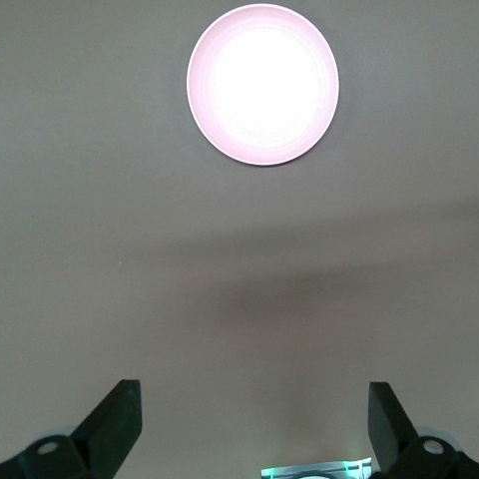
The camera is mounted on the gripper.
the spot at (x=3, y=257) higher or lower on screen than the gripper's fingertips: higher
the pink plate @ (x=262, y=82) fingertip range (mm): 446
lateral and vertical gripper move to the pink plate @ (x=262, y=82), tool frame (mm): 14 to the left, 246 up
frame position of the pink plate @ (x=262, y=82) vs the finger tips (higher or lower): higher
